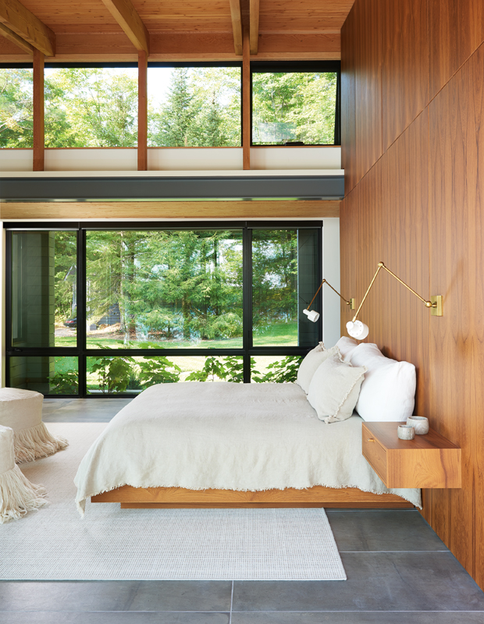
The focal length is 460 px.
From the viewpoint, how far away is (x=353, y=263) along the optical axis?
465 cm

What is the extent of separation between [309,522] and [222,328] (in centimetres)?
347

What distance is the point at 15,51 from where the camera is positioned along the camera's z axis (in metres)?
5.19

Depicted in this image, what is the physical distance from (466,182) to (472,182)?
60 millimetres

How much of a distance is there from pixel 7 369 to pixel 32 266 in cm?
137

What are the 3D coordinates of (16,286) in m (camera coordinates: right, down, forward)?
(-2.90, -0.33, 5.95)

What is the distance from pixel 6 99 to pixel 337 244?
4.25 meters

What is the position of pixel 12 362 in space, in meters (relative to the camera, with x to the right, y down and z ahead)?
(-2.97, 0.65, 5.97)

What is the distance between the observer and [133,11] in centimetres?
458

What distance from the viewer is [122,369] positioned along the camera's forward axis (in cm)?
595

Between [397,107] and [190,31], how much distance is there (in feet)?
10.1

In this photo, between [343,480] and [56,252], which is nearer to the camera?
[343,480]

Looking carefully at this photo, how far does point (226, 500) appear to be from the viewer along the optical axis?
268 cm

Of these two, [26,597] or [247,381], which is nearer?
[26,597]

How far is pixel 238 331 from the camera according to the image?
231 inches

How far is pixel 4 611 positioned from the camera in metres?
1.89

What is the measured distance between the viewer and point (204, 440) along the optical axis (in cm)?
265

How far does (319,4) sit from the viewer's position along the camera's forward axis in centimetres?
455

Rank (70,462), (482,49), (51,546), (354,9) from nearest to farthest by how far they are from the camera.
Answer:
(482,49) → (51,546) → (70,462) → (354,9)

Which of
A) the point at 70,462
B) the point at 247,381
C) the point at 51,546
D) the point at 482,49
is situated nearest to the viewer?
the point at 482,49

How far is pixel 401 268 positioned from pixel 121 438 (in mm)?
2043

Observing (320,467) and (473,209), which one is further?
(320,467)

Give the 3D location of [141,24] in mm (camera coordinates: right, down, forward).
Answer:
(-1054, -3021, 4844)
